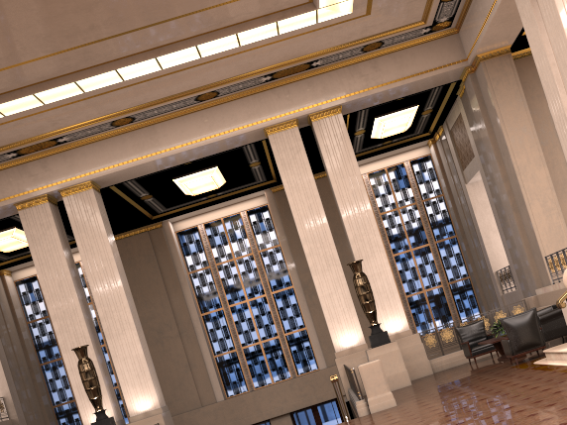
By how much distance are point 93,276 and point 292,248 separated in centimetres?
805

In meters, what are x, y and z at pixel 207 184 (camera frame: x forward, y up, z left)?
(23.53, 0.70, 1.98)

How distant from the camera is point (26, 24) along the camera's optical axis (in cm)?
1442

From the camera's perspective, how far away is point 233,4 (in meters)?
15.9

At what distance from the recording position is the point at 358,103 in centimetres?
2030

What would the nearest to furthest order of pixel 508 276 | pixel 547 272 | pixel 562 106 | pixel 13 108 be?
pixel 562 106 → pixel 13 108 → pixel 547 272 → pixel 508 276

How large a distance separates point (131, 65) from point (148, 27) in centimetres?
129

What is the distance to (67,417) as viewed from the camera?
87.0ft

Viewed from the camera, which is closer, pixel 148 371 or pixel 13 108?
pixel 13 108

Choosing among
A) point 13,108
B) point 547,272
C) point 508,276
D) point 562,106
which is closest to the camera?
point 562,106

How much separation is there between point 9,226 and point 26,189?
9.58 ft

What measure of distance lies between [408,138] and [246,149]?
6.42 m

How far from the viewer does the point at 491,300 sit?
82.4 ft

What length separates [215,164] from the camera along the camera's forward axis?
74.2 ft

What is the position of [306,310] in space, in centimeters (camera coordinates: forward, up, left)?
(2611, -294, -69)

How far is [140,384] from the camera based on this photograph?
19.3m

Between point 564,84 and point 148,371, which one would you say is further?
point 148,371

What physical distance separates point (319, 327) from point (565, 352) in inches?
556

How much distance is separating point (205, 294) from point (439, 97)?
940 cm

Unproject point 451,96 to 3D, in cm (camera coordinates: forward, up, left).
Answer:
(2246, 292, -427)

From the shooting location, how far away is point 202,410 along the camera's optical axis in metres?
25.4

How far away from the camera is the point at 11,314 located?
86.5 feet

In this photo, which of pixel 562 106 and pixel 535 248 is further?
pixel 535 248
